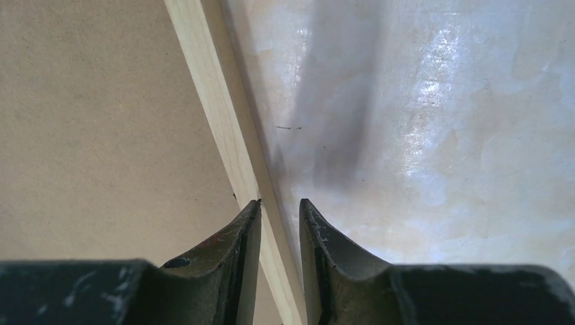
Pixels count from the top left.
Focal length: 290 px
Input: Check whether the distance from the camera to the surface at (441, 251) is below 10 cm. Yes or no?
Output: no
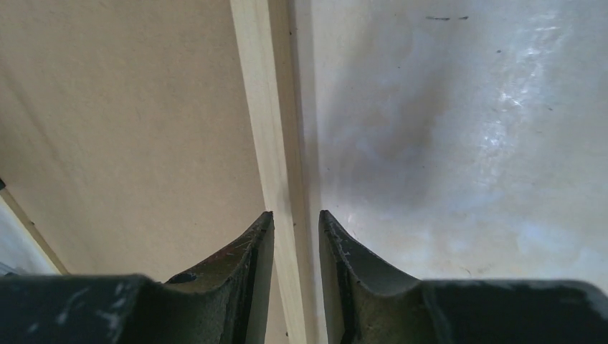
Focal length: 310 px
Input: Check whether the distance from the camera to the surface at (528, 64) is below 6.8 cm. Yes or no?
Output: no
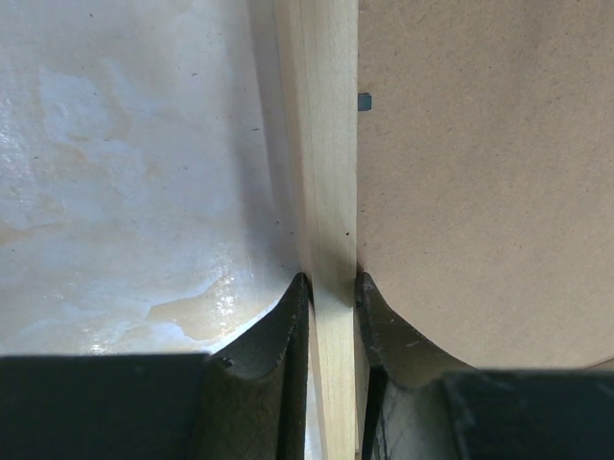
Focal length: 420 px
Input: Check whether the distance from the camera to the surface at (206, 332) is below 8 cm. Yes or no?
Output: no
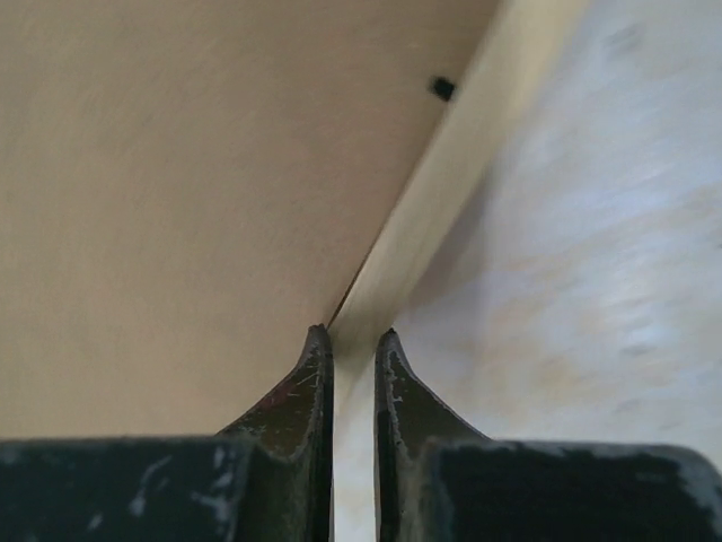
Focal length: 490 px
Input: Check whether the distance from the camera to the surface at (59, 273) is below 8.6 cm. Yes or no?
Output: no
